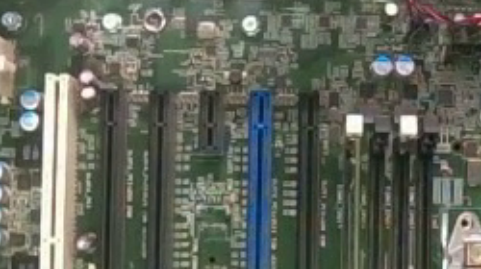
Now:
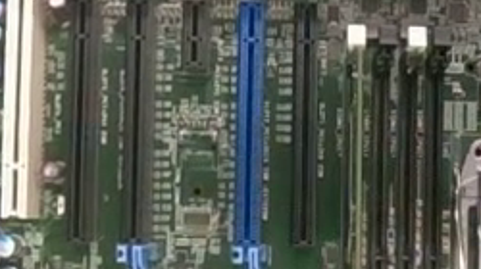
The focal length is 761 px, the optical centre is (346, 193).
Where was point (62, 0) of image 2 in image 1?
[93, 92]
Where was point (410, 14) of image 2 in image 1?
[403, 100]
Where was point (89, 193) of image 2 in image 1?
[117, 262]
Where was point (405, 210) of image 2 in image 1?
out of view
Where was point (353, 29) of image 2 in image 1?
[351, 119]
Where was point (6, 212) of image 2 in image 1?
out of view
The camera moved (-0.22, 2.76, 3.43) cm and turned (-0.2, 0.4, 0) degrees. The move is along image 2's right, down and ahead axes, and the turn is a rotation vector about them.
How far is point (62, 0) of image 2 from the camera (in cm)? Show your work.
Match in image 1: (93, 92)
Lens distortion: small
Without the rotation = (93, 92) rotated by (0.2, -0.4, 0) degrees = (87, 89)
Disparity in y = 89 − 0 = 89 px
Pixels from centre = 89 − 193 = -104 px
Depth = (focal length × move down − pixels from centre × move ahead) / disparity = (761 × 2.76 − (-104) × 3.43) / 89 = (2100.36 − (-356.72)) / 89 = 2457.08 / 89 = 27.6 cm
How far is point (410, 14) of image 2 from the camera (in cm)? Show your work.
Match in image 1: (403, 100)
Lens distortion: small
Without the rotation = (403, 100) rotated by (0.2, -0.4, 0) degrees = (398, 97)
Disparity in y = 97 − 14 = 83 px
Pixels from centre = 97 − 193 = -96 px
Depth = (focal length × move down − pixels from centre × move ahead) / disparity = (761 × 2.76 − (-96) × 3.43) / 83 = (2100.36 − (-329.28)) / 83 = 2429.64 / 83 = 29.3 cm
